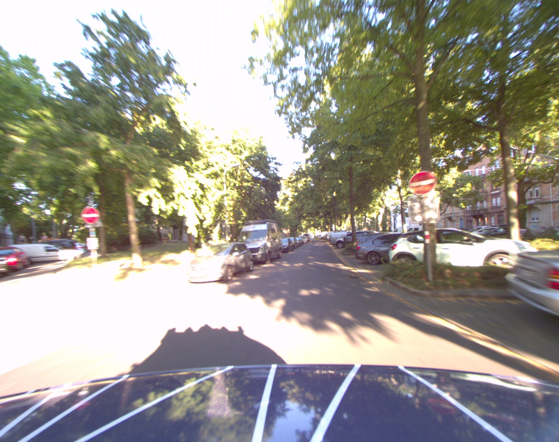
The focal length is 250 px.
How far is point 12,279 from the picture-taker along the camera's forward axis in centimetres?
1099

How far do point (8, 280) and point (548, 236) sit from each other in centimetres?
3467

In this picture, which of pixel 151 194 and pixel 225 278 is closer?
pixel 225 278

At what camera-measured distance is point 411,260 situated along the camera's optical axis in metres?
8.63

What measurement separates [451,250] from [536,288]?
477 centimetres

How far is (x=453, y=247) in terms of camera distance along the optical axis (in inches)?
365

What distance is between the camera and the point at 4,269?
1144cm

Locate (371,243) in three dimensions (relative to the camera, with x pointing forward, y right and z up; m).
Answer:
(11.89, 4.41, -1.11)

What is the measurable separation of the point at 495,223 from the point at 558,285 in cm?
5989

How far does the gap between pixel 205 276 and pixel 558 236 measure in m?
26.7

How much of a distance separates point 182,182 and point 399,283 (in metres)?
10.8

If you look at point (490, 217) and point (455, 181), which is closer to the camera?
point (455, 181)

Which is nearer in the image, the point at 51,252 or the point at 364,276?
the point at 364,276

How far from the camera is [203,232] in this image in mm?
23761

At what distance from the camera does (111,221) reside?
703 inches

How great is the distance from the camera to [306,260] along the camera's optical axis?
1664 cm

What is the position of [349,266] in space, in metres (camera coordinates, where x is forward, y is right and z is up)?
(12.77, 3.61, -2.38)

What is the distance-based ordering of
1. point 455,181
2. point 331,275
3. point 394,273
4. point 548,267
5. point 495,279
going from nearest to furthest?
1. point 548,267
2. point 495,279
3. point 394,273
4. point 331,275
5. point 455,181

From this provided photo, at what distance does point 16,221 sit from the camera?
2285 inches

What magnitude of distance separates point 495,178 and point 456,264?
22784 millimetres

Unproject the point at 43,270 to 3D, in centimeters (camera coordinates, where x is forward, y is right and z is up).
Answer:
(1342, -1332, -282)

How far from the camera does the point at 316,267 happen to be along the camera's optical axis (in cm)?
1280

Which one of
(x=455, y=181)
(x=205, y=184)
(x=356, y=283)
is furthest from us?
(x=455, y=181)
